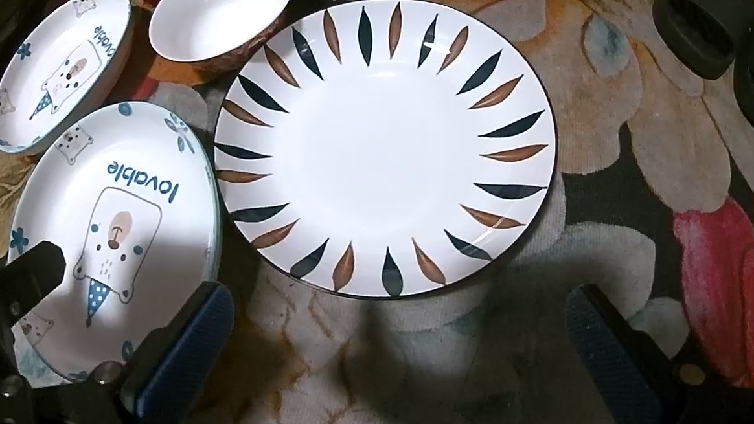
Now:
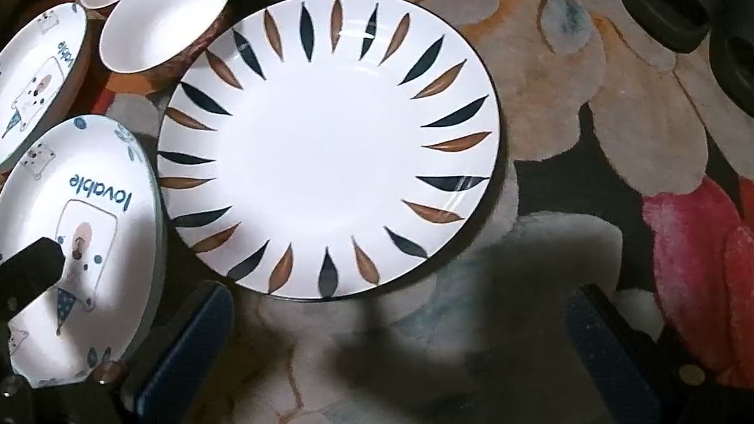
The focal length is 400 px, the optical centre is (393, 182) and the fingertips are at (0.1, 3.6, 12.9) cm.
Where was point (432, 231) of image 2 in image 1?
[492, 235]
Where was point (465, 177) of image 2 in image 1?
[522, 185]
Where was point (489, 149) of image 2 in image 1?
[545, 161]
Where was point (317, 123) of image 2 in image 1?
[375, 127]
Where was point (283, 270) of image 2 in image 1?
[345, 268]
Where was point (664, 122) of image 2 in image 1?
[691, 145]
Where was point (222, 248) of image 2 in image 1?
[282, 245]
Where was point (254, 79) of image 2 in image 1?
[312, 79]
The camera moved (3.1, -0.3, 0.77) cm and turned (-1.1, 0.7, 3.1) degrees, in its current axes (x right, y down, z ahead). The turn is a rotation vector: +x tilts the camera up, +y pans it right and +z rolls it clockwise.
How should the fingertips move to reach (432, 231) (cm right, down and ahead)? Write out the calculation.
In image 1: (492, 235)
Lens distortion: small
With the camera's turn undone = (492, 235) rotated by (1.1, -0.7, -3.1) degrees = (489, 222)
Shift in x = 489 - 432 = 57 px
Pixels from centre = 489 - 393 = 96 px
Depth = (focal length * move right - pixels from centre * move ahead) / shift = (400 * 3.1 - 96 * 0.77) / 57 = (1240 - 73.92) / 57 = 1166.08 / 57 = 20.5 cm
Right of the camera = (x - centre x) * depth / focal length = (432 - 393) * 20.5 / 400 = 2.0 cm
Down from the camera = (y - centre y) * depth / focal length = (231 - 182) * 20.5 / 400 = 2.5 cm
From the fingertips = (right, down, depth) - fingertips = (2.0, 2.5, 20.5) - (0.1, 3.6, 12.9) = (1.9, -1.1, 7.6) cm
Between the fingers? no
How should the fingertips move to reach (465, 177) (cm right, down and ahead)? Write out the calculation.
In image 1: (522, 185)
Lens distortion: too large to triangulate
Depth by eye ~ 20.9 cm
Right of the camera = (x - centre x) * depth / focal length = (465 - 393) * 20.9 / 400 = 3.8 cm
Down from the camera = (y - centre y) * depth / focal length = (177 - 182) * 20.9 / 400 = -0.3 cm
From the fingertips = (right, down, depth) - fingertips = (3.8, -0.3, 20.9) - (0.1, 3.6, 12.9) = (3.7, -3.9, 8.0) cm
Between the fingers? no
